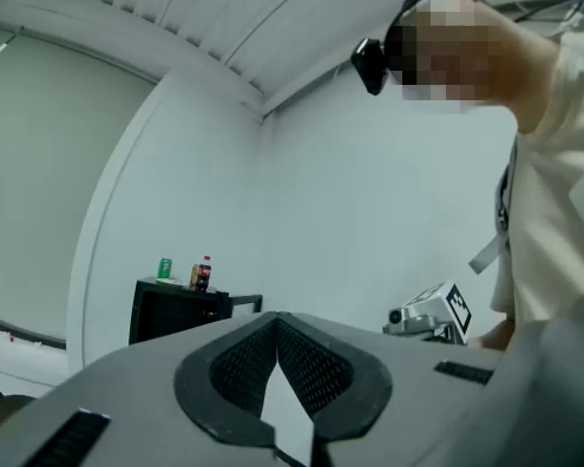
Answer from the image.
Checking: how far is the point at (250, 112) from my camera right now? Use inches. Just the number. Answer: 60.6
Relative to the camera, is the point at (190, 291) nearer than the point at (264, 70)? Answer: yes
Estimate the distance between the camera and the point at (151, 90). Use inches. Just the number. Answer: 37.4
